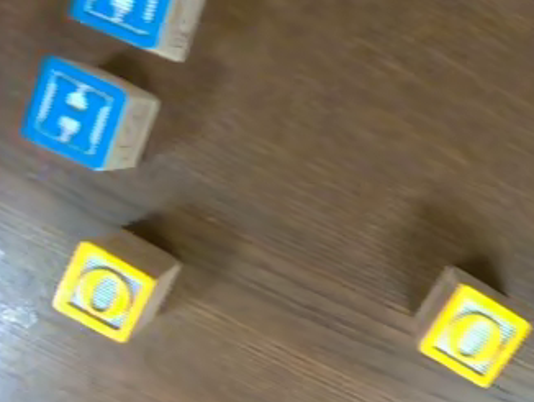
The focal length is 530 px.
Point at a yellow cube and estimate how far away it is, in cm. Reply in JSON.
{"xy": [118, 279], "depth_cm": 19.6}
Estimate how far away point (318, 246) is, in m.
0.22
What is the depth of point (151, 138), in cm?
21.4
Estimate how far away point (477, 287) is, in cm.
19.9
